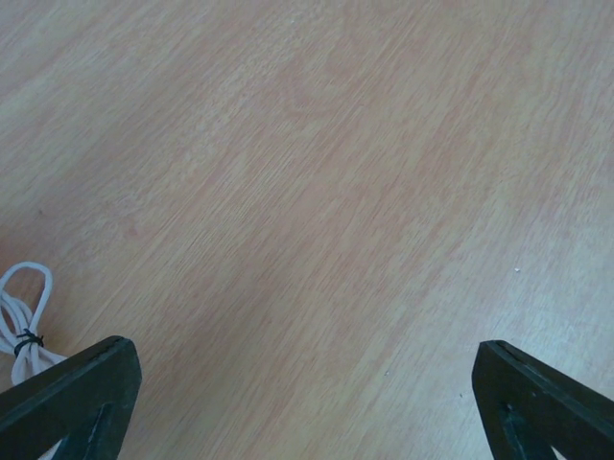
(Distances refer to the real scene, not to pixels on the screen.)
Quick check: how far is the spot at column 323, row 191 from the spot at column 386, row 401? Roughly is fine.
12cm

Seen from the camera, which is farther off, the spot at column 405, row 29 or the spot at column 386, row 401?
the spot at column 405, row 29

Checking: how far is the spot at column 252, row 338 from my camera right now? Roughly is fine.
20cm

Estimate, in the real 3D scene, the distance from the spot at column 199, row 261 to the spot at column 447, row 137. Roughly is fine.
17cm

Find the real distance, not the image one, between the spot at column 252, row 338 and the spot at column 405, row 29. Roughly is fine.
23cm

